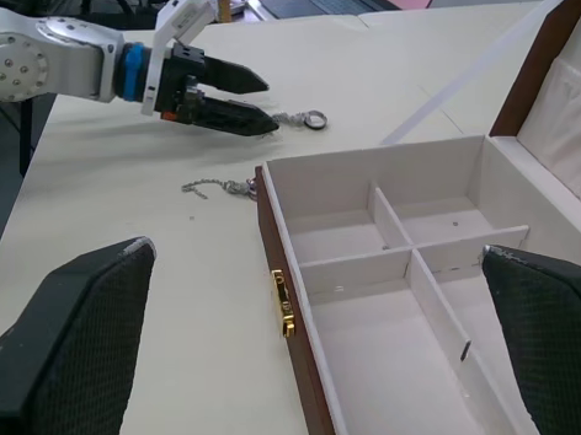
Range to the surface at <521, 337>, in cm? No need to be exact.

9 cm.

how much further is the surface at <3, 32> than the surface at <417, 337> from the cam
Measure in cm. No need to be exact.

6 cm.

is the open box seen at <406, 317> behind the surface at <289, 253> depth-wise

Yep.

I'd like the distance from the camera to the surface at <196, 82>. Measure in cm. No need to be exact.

40 cm.

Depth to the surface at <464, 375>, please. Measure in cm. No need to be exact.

25 cm.

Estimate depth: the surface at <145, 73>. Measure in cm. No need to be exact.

39 cm.

